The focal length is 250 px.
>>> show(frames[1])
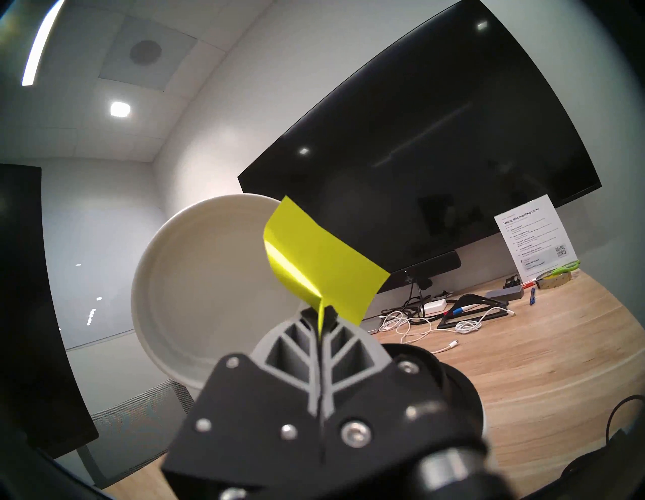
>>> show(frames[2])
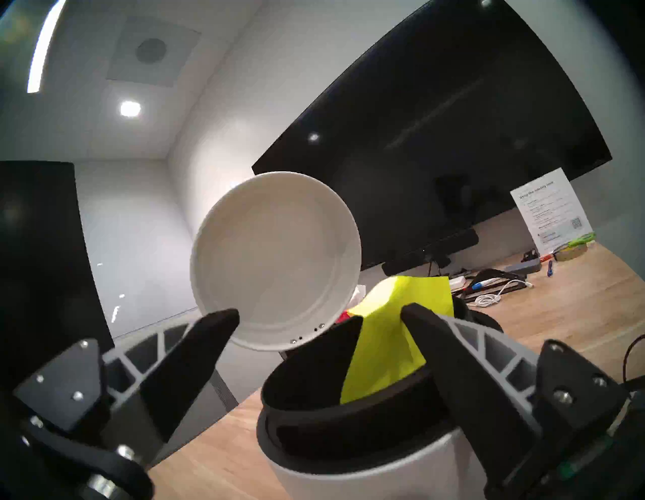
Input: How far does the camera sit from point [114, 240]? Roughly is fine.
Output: 7 feet
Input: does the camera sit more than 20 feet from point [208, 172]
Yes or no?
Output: no
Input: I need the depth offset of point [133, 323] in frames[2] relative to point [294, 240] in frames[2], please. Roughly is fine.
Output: 6 feet
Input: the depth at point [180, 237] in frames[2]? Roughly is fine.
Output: 9 feet
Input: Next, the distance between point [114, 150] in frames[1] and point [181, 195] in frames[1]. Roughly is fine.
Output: 3 feet
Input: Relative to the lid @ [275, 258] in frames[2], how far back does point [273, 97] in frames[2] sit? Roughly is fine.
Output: 4 feet
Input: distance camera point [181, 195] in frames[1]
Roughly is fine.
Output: 8 feet
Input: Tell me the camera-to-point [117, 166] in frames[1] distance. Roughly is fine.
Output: 8 feet
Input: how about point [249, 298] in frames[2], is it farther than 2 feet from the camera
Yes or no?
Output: no
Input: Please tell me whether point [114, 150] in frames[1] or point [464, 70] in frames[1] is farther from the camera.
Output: point [114, 150] in frames[1]
